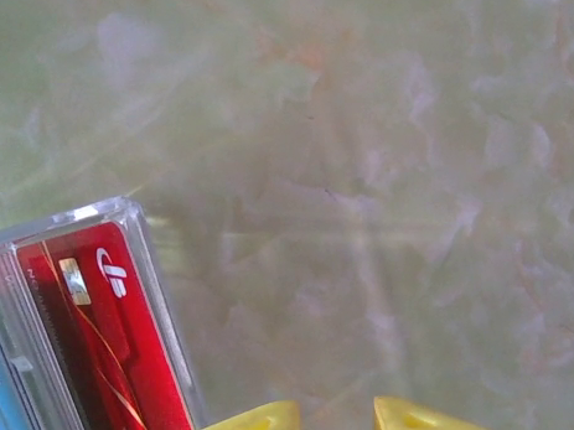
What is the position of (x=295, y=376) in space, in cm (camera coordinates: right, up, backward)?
(0.3, -5.3, -15.7)

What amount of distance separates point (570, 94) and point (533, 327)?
80mm

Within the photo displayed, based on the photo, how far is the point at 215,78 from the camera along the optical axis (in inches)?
5.85

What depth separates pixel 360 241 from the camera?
0.15 m

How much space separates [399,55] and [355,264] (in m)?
0.07

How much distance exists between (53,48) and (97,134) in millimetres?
27

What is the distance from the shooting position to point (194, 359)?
0.15 metres

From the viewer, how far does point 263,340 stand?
155 mm

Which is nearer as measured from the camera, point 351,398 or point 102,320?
point 102,320

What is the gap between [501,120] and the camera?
15.4 centimetres

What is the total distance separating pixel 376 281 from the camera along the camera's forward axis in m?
0.16

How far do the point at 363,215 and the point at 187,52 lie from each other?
73 mm

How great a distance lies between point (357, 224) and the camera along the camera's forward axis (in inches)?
6.07

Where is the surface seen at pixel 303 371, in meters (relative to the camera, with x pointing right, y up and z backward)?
(0.005, -0.051, -0.157)

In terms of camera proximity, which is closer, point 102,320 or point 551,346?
point 102,320

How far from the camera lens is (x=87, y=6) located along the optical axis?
0.477 ft

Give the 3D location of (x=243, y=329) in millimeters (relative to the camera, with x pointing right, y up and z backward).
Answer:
(-14, -36, -155)

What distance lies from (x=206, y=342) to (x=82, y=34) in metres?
0.10

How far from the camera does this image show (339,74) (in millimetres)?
150

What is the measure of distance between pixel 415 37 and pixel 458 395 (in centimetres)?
12.0
